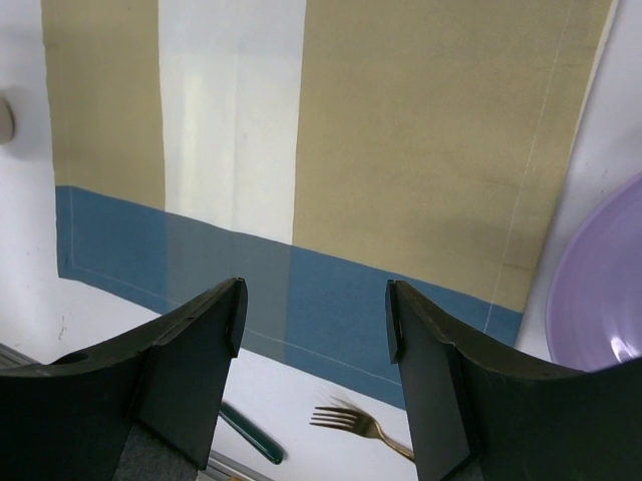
| the fork at column 355, row 421 from gripper fingertips | 23 centimeters. |
